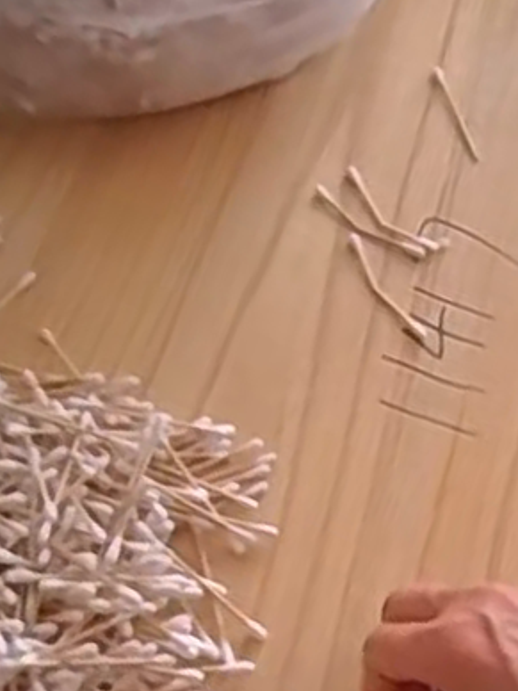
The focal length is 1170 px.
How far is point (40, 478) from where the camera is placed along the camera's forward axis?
1.602ft

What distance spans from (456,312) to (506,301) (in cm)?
2.6

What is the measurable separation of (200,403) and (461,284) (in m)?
0.145

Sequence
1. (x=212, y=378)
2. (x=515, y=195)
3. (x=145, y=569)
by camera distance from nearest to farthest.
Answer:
1. (x=145, y=569)
2. (x=212, y=378)
3. (x=515, y=195)

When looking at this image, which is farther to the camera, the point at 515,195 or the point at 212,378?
the point at 515,195

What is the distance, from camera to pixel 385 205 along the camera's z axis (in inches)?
23.93

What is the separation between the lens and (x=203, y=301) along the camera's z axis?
58.5cm

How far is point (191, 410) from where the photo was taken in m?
0.550

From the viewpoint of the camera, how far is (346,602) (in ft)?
1.621

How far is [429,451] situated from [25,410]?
7.13 inches

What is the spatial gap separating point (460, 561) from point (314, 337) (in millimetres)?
129

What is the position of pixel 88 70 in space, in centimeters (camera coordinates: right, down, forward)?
(-8.5, -13.7, 58.7)

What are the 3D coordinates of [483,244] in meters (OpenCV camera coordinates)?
(0.115, -0.052, 0.598)

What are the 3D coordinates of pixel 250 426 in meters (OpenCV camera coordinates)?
(-0.004, 0.037, 0.539)

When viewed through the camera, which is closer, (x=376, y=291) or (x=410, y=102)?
(x=376, y=291)

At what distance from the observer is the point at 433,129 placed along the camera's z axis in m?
0.642

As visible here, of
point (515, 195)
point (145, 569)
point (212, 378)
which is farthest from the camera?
point (515, 195)

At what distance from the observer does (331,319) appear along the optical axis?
1.878 feet

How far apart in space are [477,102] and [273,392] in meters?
0.218

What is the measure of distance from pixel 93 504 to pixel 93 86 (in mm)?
222

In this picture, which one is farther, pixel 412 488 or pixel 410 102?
pixel 410 102

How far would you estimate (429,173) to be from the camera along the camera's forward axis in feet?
2.048

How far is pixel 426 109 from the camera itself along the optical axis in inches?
25.52
